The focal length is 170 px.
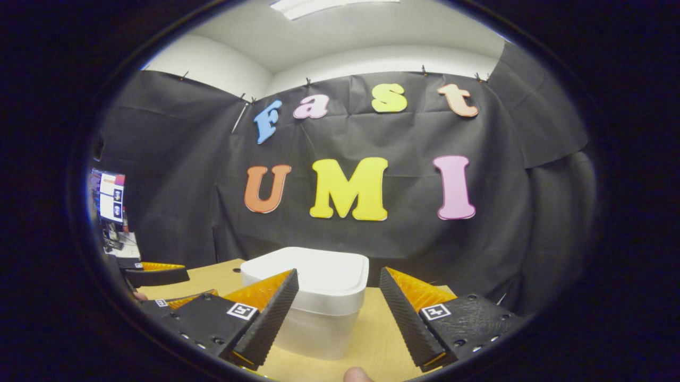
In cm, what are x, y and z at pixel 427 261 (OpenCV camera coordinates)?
(34.6, 29.9, 58.0)

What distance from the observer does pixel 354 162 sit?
0.741 metres

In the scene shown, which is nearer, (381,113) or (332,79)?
(381,113)

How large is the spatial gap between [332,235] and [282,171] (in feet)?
1.493

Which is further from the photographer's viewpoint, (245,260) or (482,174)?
(245,260)

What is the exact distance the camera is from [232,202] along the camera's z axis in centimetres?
90.3

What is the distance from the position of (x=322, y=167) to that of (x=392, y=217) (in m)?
0.412

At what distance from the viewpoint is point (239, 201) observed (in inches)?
35.58

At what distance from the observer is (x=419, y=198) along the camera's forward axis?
2.023 ft

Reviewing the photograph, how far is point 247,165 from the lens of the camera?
0.961 metres

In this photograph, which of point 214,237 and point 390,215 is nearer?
point 390,215

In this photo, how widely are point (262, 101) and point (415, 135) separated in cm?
121.8

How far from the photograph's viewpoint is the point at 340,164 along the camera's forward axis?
76.2cm

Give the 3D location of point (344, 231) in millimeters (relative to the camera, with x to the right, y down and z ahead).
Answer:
(9, 171, 716)

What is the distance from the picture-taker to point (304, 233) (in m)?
0.759

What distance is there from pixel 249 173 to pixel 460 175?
1108 millimetres

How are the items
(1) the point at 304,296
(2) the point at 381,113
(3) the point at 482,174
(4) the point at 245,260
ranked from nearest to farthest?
(1) the point at 304,296, (3) the point at 482,174, (2) the point at 381,113, (4) the point at 245,260

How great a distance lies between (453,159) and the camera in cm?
57.3

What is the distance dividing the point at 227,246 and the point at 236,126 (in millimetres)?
1054

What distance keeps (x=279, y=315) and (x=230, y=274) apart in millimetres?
798

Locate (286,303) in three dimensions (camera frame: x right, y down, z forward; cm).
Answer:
(-4.4, 9.6, 10.3)

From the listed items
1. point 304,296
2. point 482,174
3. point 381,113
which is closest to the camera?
point 304,296

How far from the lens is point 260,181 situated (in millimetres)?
883
